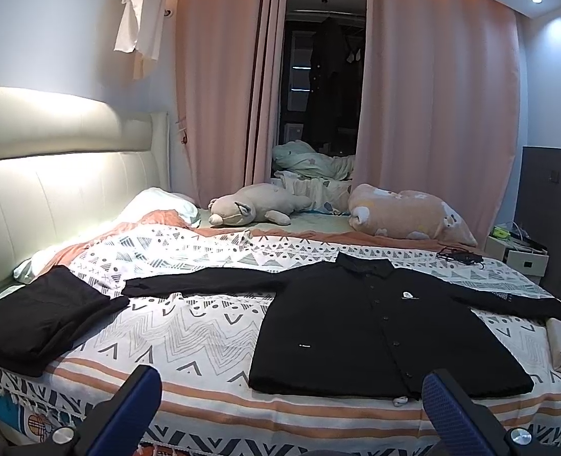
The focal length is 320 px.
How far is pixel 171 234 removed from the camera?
1115 mm

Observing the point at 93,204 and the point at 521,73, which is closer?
the point at 93,204

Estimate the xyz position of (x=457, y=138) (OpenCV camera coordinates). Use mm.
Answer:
(1093, -608, 1708)

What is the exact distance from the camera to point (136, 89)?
1.519 meters

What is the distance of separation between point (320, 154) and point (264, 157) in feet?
1.462

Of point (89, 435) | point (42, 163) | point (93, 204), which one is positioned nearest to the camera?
point (89, 435)

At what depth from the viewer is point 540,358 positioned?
1.478ft

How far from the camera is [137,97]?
1.549 meters

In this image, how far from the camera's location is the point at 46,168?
0.863 m

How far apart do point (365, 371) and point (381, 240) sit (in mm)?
927

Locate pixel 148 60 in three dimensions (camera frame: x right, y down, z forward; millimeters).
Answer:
(-672, -896, 1372)

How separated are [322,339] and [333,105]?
77.80 inches

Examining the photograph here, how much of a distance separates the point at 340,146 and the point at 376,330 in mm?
1915

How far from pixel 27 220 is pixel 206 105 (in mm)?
1231

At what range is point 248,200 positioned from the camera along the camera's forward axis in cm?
152.8

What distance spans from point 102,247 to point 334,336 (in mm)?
686

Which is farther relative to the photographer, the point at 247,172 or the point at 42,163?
the point at 247,172

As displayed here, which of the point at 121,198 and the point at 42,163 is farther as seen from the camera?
the point at 121,198

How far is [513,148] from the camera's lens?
1.618 m

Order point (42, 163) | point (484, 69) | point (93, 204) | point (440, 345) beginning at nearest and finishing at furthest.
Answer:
point (440, 345), point (42, 163), point (93, 204), point (484, 69)

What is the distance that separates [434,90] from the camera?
1.708 metres

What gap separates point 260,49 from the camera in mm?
1538

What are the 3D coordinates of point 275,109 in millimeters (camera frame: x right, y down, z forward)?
(-31, -692, 1745)
